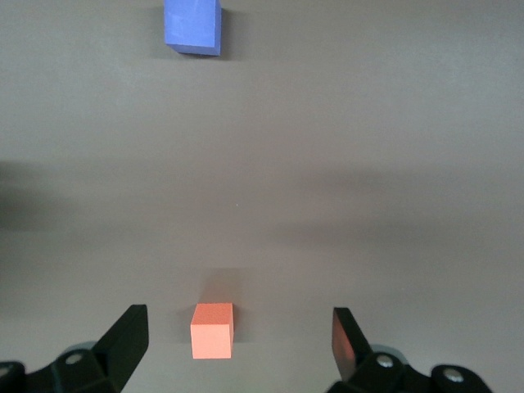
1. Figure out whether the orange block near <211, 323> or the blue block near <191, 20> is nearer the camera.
blue block
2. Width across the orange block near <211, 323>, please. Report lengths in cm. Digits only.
6.5
